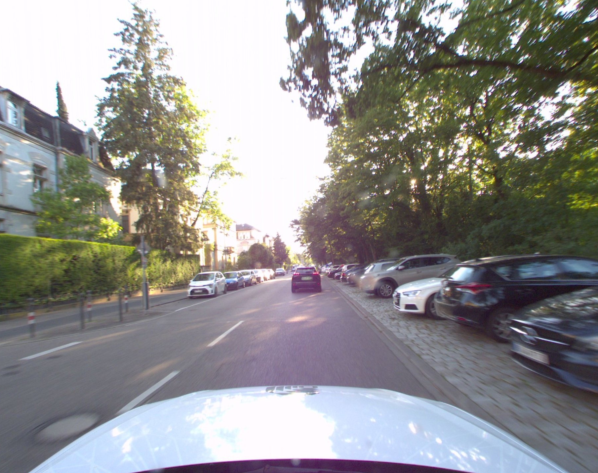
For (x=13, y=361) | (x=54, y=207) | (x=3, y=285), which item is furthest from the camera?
(x=54, y=207)

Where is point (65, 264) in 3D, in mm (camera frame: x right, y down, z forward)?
(-11179, 1357, 14865)

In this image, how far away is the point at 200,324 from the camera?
29.1 feet

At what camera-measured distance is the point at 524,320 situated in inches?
153

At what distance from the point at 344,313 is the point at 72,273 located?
13436 millimetres

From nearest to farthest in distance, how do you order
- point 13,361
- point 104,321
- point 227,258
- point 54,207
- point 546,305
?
point 546,305 → point 13,361 → point 104,321 → point 54,207 → point 227,258

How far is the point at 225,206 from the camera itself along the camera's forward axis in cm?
3610

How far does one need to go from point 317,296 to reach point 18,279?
1267cm

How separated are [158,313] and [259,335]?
7037 mm

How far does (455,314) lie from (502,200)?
16187mm

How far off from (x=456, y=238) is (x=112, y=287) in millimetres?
20735

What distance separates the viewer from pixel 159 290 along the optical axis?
77.7ft

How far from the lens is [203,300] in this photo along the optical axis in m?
17.2

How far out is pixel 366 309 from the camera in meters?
10.7

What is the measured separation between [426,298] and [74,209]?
66.8 feet

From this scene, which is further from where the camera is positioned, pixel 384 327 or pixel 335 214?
pixel 335 214

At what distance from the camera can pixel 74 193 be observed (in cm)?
1964

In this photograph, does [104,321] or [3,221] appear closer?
[104,321]

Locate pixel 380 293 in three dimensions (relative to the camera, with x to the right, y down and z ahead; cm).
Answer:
(334, 238, 1329)

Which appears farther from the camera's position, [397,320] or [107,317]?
[107,317]

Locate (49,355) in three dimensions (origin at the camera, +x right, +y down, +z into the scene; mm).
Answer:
(-5120, 2405, 6200)

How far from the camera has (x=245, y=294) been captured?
18875 millimetres

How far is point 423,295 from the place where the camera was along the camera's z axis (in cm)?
807
